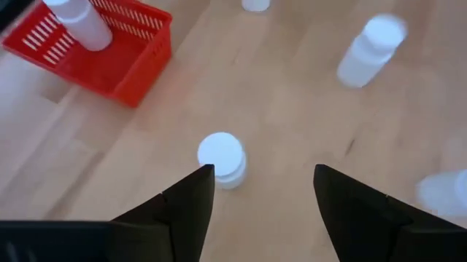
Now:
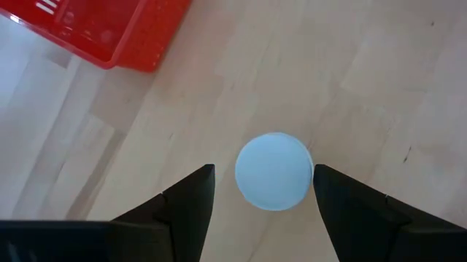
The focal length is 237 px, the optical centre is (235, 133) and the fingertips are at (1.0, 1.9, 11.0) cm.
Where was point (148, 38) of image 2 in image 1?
[138, 82]
